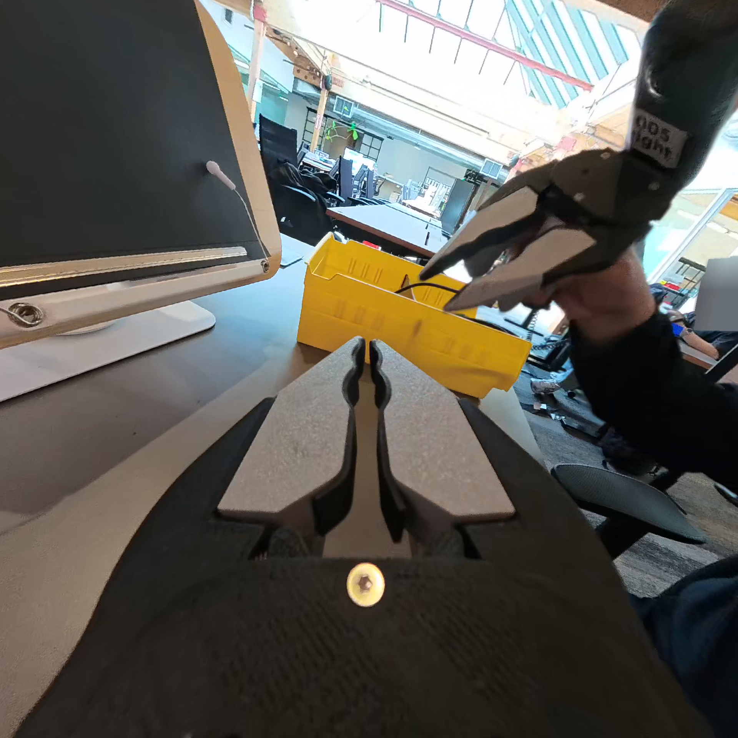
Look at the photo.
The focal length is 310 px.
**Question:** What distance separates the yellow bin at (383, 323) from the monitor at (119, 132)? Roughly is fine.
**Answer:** 0.3m

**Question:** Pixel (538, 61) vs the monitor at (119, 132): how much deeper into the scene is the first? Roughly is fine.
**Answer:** 4.5m

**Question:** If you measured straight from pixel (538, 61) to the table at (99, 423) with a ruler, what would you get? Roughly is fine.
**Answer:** 7.1m

